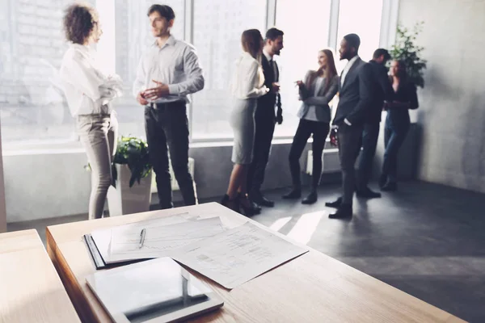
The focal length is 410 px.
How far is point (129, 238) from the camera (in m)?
1.218
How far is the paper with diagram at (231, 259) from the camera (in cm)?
104.4
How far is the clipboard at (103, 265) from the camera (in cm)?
100.1
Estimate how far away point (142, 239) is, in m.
1.119
